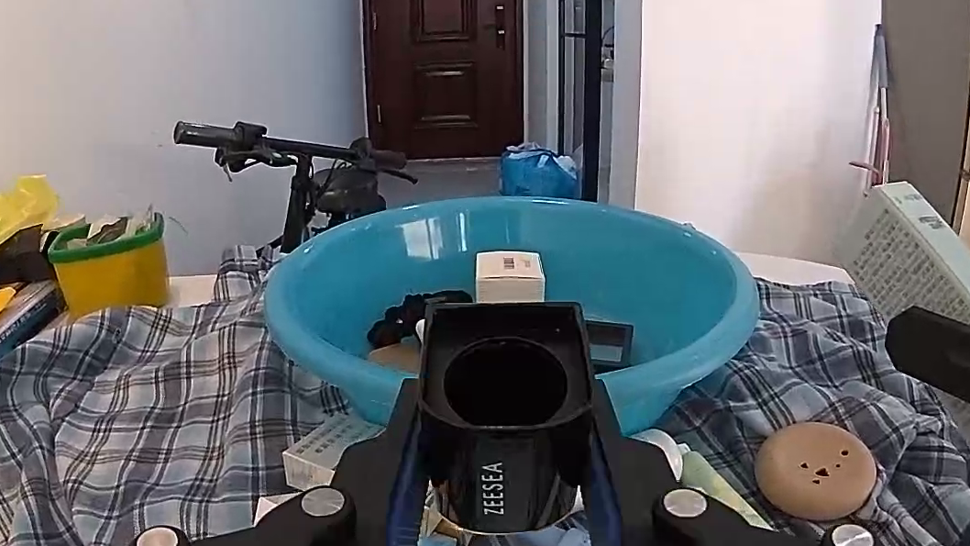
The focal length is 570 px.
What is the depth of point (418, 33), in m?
3.993
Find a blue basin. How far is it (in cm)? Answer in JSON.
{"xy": [648, 273], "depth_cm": 47.6}
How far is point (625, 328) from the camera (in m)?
0.462
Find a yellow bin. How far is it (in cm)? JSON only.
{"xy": [128, 269], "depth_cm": 49.2}
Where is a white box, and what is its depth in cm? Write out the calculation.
Position in the image: (505, 277)
Endpoints: (475, 276), (544, 276)
Size in pixels = 544 - 475 = 69 px
Actual size ~ 5.8 cm
Depth = focal length * actual size / size in pixels = 570 * 5.8 / 69 = 47.9 cm
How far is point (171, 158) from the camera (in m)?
1.202
